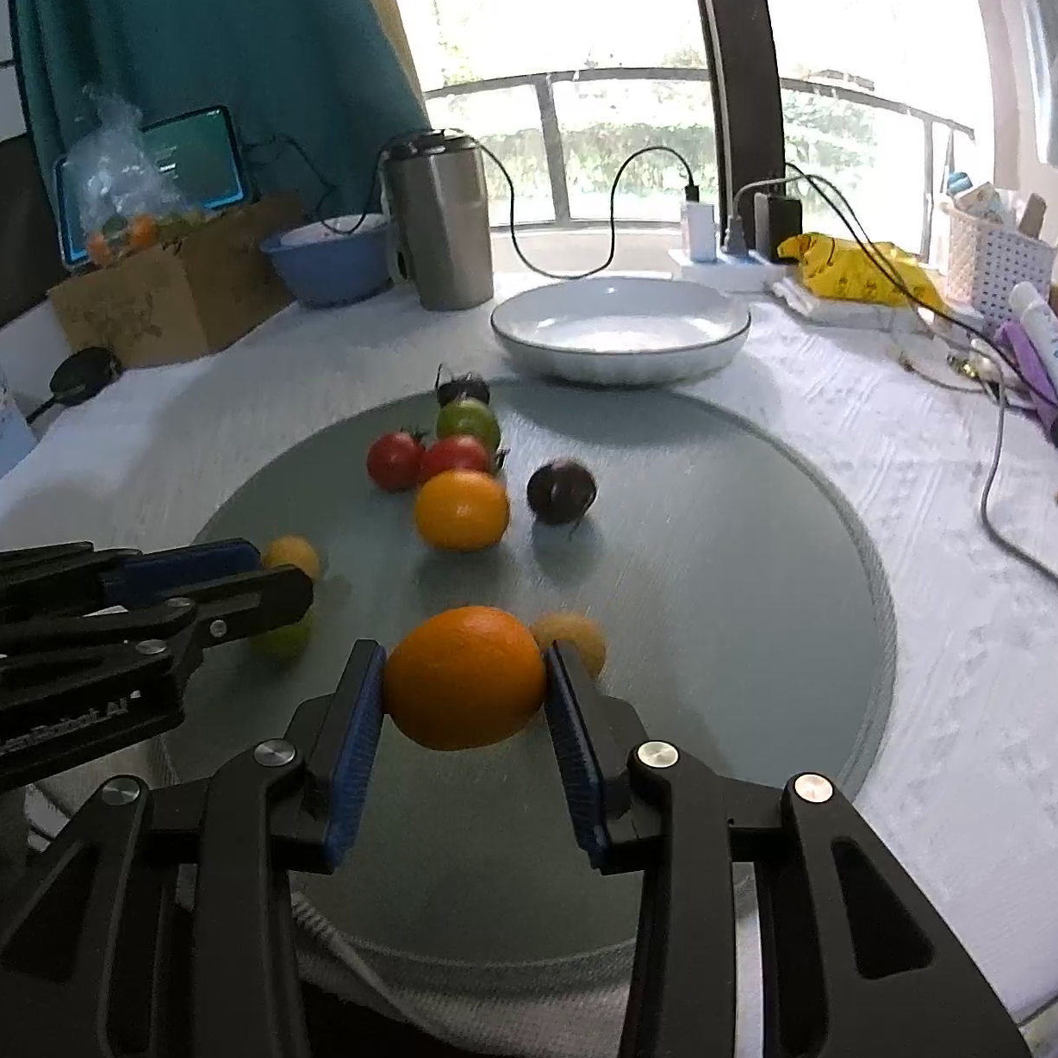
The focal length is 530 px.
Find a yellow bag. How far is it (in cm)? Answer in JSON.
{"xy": [837, 267], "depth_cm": 31.0}
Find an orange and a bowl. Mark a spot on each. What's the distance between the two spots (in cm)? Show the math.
Orange: pixel (468, 675), depth ~ 10.3 cm
Bowl: pixel (329, 264), depth ~ 48.1 cm
Offset in the image plane ~ 31.4 cm
Depth offset = 48.1 - 10.3 = 37.8 cm
Total distance = sqrt(offset in the image plane**2 + depth offset**2) = sqrt(31.4**2 + 37.8**2) = 49.1 cm
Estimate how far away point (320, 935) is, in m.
0.101
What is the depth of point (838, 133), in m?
0.930
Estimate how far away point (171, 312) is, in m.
0.449
